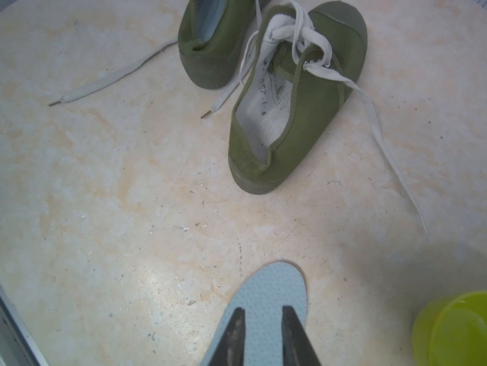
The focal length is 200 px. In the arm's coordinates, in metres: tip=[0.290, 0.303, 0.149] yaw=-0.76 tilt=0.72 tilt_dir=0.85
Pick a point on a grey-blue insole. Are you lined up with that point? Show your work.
Grey-blue insole: at (205, 31)
Where the gripper would land if it went straight down: (270, 276)
Gap right in the image ≈ -0.077 m
Gap up in the image ≈ 0.261 m
Image right, in the arm's axes = (cos(yaw), sin(yaw)) = (cos(-0.76), sin(-0.76)) = (0.725, -0.689)
Image up, in the arm's axes = (-sin(yaw), cos(yaw)) = (0.689, 0.725)
Move = gap right * image right + gap up * image up = -0.077 * (0.725, -0.689) + 0.261 * (0.689, 0.725) = (0.124, 0.242) m
Target = tip + move = (0.290, 0.303) + (0.124, 0.242) = (0.414, 0.545) m
Distance to move = sqrt(0.124^2 + 0.242^2) = 0.272 m
Lined up (within 0.02 m)? 0.272 >= 0.02, so no
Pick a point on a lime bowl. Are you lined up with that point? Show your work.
Lime bowl: at (473, 328)
Where the gripper would land if it went straight down: (270, 276)
Gap right in the image ≈ 0.202 m
Gap up in the image ≈ -0.043 m
Image right, in the arm's axes = (cos(yaw), sin(yaw)) = (cos(-0.76), sin(-0.76)) = (0.725, -0.689)
Image up, in the arm's axes = (-sin(yaw), cos(yaw)) = (0.689, 0.725)
Move = gap right * image right + gap up * image up = 0.202 * (0.725, -0.689) + (-0.043) * (0.689, 0.725) = (0.117, -0.170) m
Target = tip + move = (0.290, 0.303) + (0.117, -0.170) = (0.407, 0.133) m
Distance to move = sqrt(0.117^2 + (-0.170)^2) = 0.206 m
Lined up (within 0.02 m)? 0.206 >= 0.02, so no
